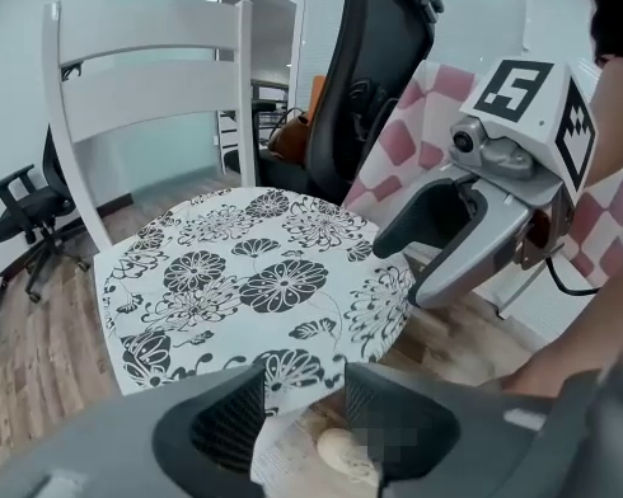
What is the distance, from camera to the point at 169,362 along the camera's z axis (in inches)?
4.89

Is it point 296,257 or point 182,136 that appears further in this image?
point 182,136

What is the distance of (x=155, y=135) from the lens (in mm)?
1152

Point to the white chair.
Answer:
[145, 80]

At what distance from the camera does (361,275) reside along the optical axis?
0.234m

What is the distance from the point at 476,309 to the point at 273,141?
4.026 feet

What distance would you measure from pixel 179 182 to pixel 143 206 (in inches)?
16.56

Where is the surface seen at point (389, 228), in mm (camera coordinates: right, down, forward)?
(72, -20, 172)

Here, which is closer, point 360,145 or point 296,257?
point 296,257

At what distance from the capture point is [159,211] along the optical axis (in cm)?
117.7

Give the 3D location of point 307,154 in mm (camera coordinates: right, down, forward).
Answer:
(-10, -256, 495)

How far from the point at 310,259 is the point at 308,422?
0.503 meters

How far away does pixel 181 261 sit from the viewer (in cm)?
22.8

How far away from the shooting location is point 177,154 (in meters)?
1.377

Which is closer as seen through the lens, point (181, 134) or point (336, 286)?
point (336, 286)

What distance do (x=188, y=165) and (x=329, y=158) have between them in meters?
1.638

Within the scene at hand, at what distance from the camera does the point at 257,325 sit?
0.569 feet

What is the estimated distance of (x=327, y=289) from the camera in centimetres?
21.9
